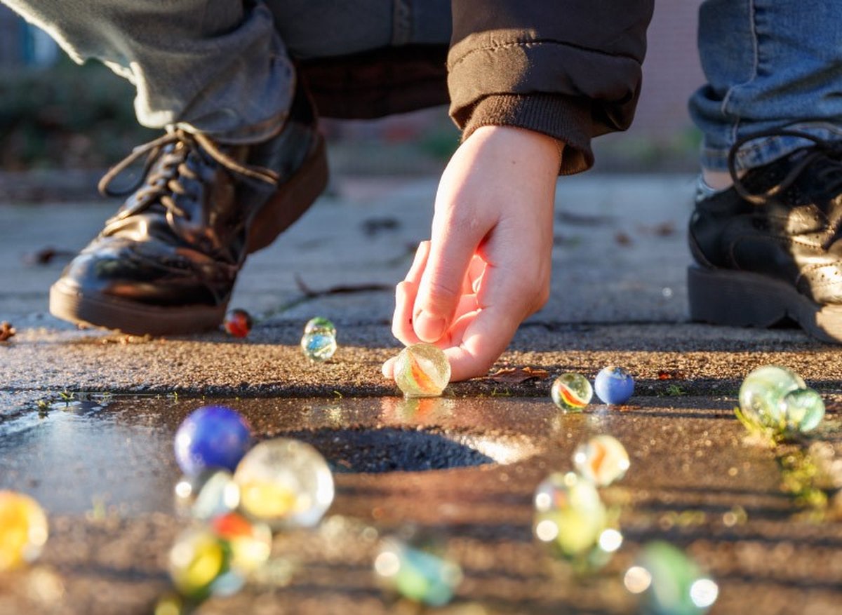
nearer the camera, the point at 195,151 or the ribbed cuff: The ribbed cuff.
the black leather shoe at pixel 191,227 to the ribbed cuff at pixel 539,119 straight line: 23 cm.
the shoe sole at pixel 194,315 observed depth: 75 cm.
the black leather shoe at pixel 191,227 camera depth: 76 cm.
the shoe sole at pixel 194,315–the point at 195,151 distance: 9 cm.
the point at 798,92 z distance from camera: 72 cm.
the point at 800,212 depth estimate: 71 cm.
the point at 146,313 → the point at 800,212 length: 34 cm.
